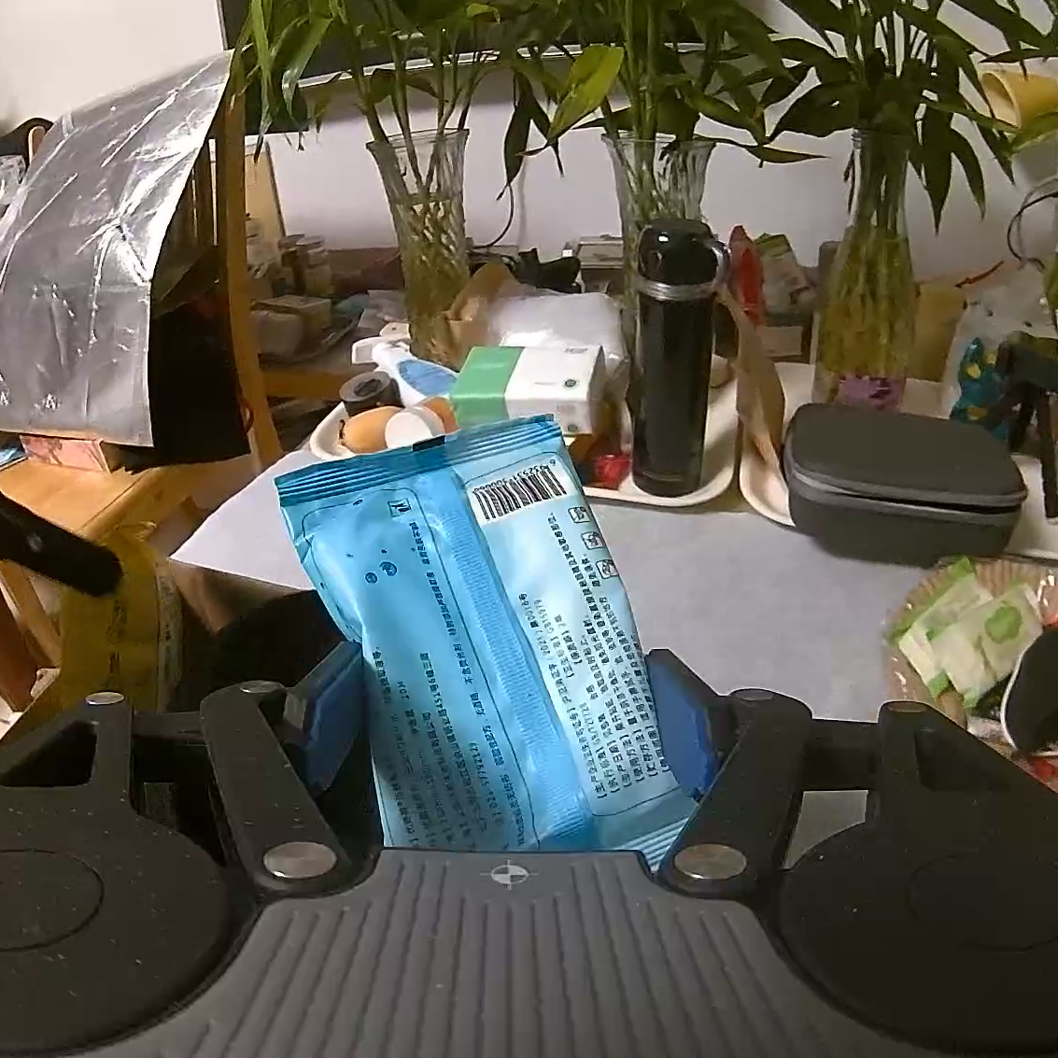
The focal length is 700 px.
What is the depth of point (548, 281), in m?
0.971
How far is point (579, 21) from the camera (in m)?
0.525
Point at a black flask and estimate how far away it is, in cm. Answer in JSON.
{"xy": [681, 259], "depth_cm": 48.9}
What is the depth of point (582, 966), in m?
0.044
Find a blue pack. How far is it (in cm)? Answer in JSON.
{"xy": [462, 558], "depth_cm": 13.0}
